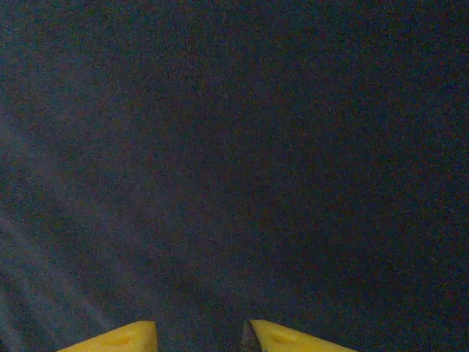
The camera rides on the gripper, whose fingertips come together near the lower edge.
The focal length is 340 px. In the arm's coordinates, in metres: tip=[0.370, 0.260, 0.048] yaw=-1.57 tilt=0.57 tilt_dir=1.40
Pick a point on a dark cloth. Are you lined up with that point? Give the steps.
Dark cloth: at (195, 169)
Where the gripper would land: (248, 283)
Offset right in the picture ≈ -0.021 m
Offset up in the picture ≈ 0.038 m
Picture right, in the arm's axes = (cos(yaw), sin(yaw)) = (cos(-1.57), sin(-1.57)) = (0.001, -1.000)
Picture up, in the arm's axes = (-sin(yaw), cos(yaw)) = (1.000, 0.001)
Move = offset right × picture right + offset up × picture up = -0.021 × (0.001, -1.000) + 0.038 × (1.000, 0.001) = (0.038, 0.021) m
Target = tip + move = (0.370, 0.260) + (0.038, 0.021) = (0.408, 0.281) m
Length of the move = √(0.038² + 0.021²) = 0.043 m
Lined up (within 0.02 m)? 0.043 ≥ 0.02, so no
